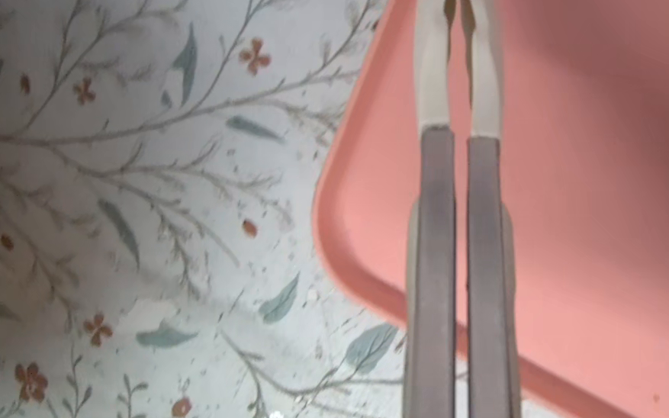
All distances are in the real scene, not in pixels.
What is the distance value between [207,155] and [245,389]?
0.099m

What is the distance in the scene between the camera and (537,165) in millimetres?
189

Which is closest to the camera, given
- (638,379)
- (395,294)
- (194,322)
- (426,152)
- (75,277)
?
(426,152)

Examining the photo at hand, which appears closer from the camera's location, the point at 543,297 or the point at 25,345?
the point at 543,297

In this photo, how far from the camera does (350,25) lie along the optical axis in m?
0.228

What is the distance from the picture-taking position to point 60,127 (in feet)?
0.939

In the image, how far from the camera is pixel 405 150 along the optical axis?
0.692 feet

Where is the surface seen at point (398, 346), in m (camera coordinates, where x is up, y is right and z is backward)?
(-0.054, 0.027, -0.211)

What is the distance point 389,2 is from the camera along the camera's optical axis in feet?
0.694

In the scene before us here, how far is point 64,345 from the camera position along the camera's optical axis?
0.280 metres

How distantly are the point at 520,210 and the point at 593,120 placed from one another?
42 millimetres

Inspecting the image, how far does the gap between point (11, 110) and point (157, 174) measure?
84mm

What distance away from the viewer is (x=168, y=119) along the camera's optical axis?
262mm

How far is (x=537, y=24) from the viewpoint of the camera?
19.3 cm

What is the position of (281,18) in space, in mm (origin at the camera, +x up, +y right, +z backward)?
(75, -19, -242)

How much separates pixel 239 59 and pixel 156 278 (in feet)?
0.329

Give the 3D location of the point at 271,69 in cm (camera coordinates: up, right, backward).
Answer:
(5.5, -2.3, -24.3)

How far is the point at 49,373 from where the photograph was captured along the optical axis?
28.3 centimetres

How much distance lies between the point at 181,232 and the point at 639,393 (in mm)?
208

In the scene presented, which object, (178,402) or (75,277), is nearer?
(178,402)

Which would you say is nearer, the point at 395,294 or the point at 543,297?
the point at 543,297

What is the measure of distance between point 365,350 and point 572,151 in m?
0.114

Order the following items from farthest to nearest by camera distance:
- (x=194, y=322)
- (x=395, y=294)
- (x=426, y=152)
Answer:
1. (x=194, y=322)
2. (x=395, y=294)
3. (x=426, y=152)
